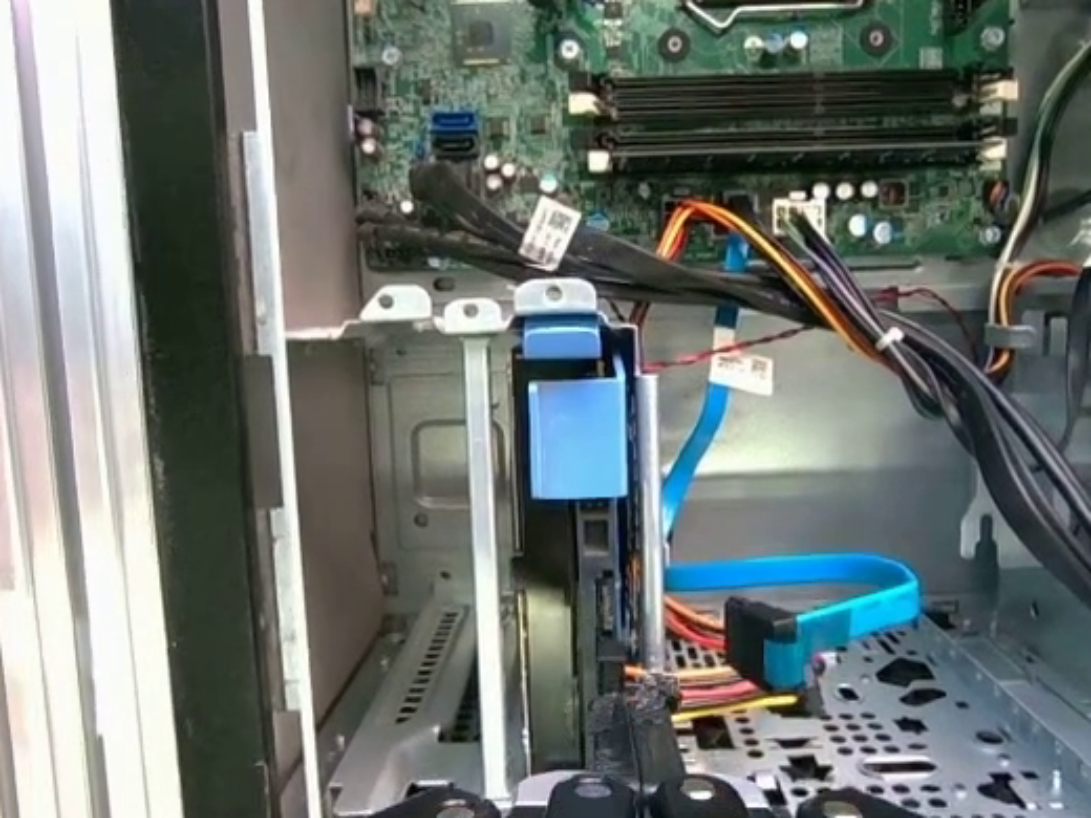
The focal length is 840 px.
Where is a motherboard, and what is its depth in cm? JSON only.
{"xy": [617, 55], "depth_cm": 30.6}
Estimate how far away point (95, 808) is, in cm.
36.1
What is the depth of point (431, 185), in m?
0.266
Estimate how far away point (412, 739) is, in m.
0.227
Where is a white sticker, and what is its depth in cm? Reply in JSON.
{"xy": [552, 223], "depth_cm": 24.3}
